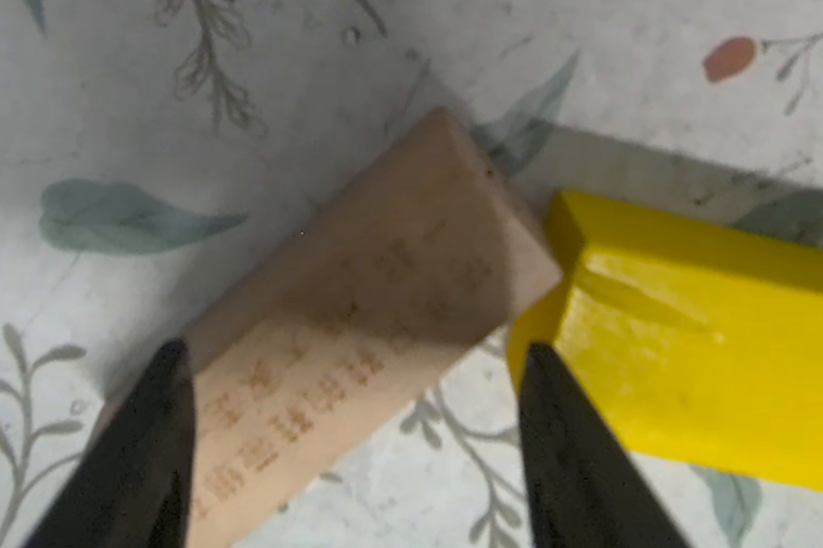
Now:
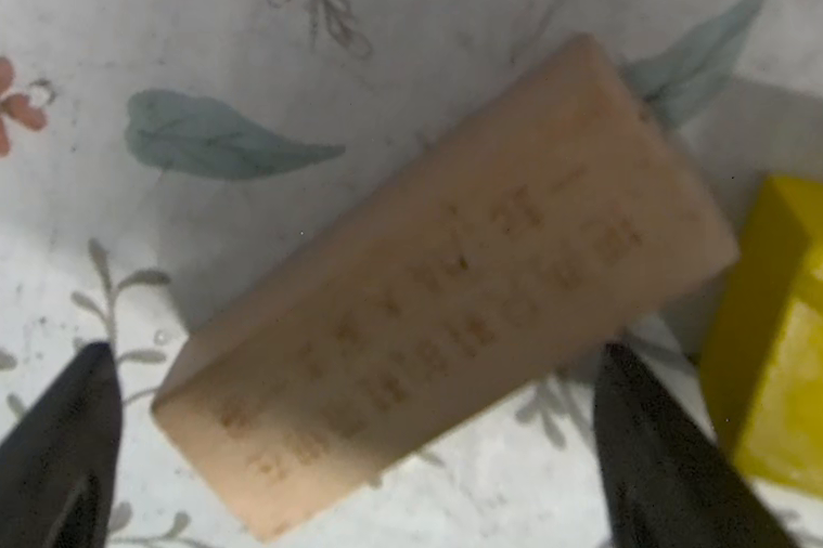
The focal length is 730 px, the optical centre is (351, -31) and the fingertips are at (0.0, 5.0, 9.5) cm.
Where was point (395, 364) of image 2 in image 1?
[301, 399]
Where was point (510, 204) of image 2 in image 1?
[390, 253]
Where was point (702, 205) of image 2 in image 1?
[533, 237]
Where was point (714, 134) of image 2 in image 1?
[544, 174]
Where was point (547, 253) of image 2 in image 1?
[421, 290]
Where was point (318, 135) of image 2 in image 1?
[222, 207]
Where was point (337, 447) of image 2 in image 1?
[252, 481]
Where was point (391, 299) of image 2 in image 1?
[296, 344]
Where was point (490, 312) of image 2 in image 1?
[378, 345]
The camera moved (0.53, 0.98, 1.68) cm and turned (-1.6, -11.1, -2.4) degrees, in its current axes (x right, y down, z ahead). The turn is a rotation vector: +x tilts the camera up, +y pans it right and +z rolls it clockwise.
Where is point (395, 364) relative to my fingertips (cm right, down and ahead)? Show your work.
Same point in image 1: (301, 399)
Lens distortion: small
Corrected for the turn = (301, 399) rotated by (1.6, 11.1, 2.4) degrees = (425, 374)
Shift in x = 425 - 395 = 30 px
Pixels from centre = 425 - 351 = 74 px
Depth = (focal length · move right - pixels from centre · move ahead) / shift = (730 · 0.53 - 74 · 1.68) / 30 = (386.9 - 124.32) / 30 = 262.58 / 30 = 8.8 cm
Right of the camera ≈ 0.5 cm
Down from the camera ≈ 4.5 cm
From the fingertips = (right, down, depth) - fingertips = (0.5, 4.5, 8.8) - (0.0, 5.0, 9.5) = (0.5, -0.5, -0.7) cm
Between the fingers? yes
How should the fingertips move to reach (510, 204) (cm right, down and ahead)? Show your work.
Same point in image 1: (390, 253)
Lens distortion: small, but non-square pixels can throw off triangulation
Depth ≈ 8.1 cm
Right of the camera ≈ 1.8 cm
Down from the camera ≈ 2.4 cm
From the fingertips = (right, down, depth) - fingertips = (1.8, 2.4, 8.1) - (0.0, 5.0, 9.5) = (1.8, -2.6, -1.4) cm
Between the fingers? no
